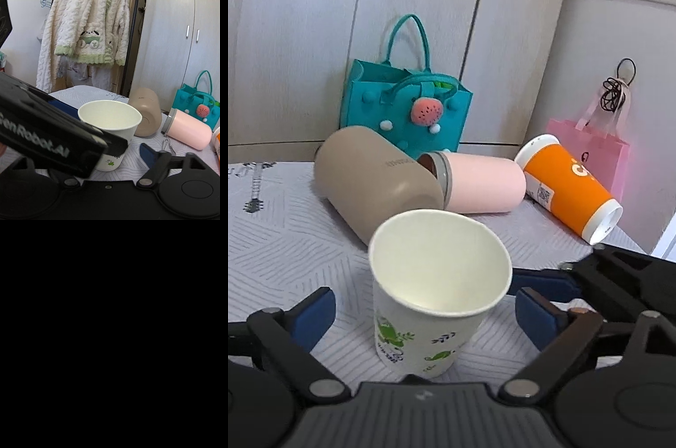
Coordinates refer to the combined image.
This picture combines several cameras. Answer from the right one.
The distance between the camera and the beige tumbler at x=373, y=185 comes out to 22.5 cm.
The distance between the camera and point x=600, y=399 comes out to 5.5 cm.
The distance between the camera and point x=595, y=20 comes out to 86.3 cm.
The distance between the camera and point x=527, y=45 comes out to 97.3 cm.
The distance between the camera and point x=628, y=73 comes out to 79.6 cm.
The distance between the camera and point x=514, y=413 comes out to 5.4 cm.
